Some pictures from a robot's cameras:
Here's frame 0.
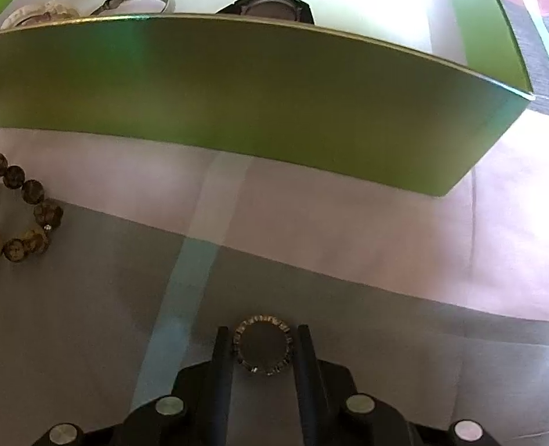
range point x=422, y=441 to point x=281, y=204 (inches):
4.0
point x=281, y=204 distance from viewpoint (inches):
5.7
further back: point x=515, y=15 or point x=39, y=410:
point x=515, y=15
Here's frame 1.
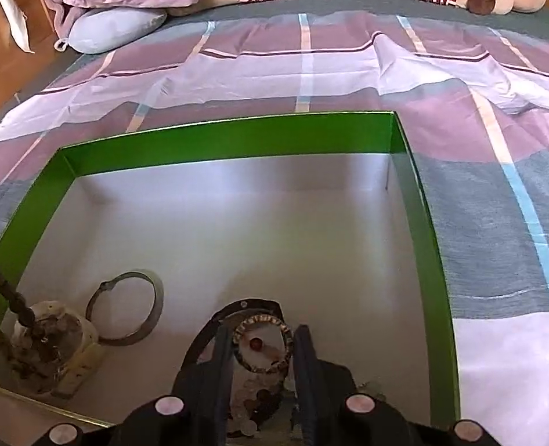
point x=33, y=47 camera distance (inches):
24.5
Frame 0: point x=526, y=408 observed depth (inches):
4.5
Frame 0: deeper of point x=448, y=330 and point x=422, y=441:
point x=448, y=330
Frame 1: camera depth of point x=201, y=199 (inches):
11.5
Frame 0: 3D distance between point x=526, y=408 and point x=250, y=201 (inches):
6.1
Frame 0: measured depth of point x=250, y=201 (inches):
5.7
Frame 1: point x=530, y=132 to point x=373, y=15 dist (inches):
16.6
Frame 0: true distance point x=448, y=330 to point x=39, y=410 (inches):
6.8
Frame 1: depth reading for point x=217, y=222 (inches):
10.8
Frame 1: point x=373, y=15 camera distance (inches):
22.2
